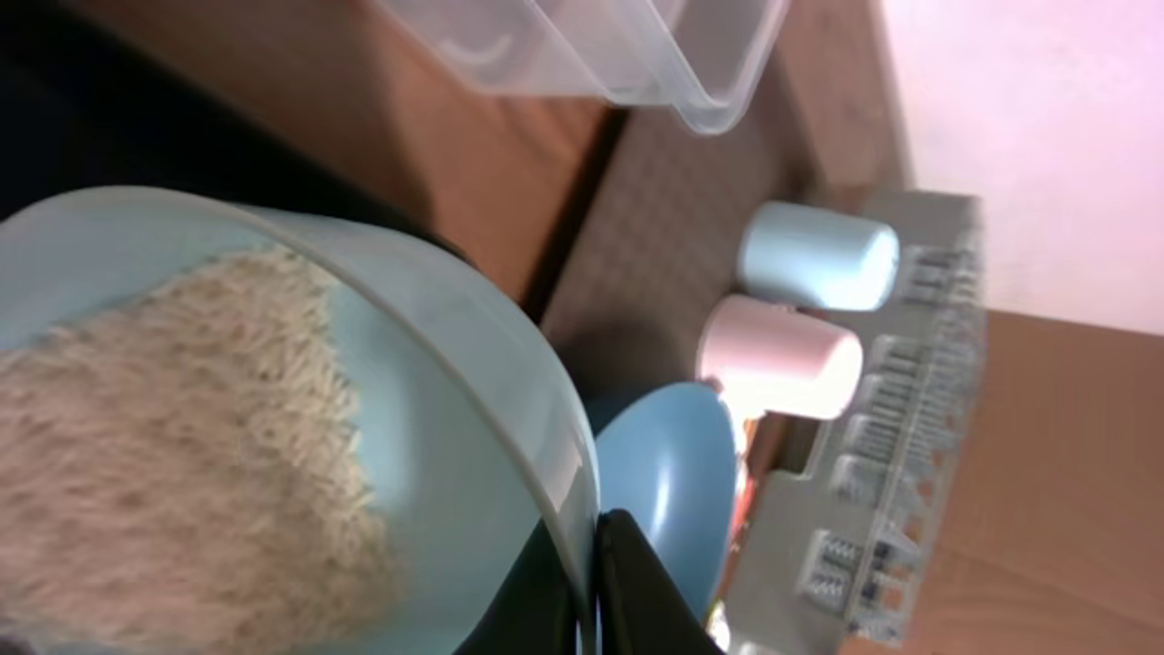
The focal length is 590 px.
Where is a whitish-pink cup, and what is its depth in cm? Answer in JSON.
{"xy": [782, 361], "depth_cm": 36.6}
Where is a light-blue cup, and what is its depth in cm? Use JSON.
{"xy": [819, 253], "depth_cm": 38.2}
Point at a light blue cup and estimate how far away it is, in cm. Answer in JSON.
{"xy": [668, 464], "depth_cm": 35.7}
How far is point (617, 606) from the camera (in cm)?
6.4
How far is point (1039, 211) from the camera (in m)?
0.709
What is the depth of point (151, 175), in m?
0.146
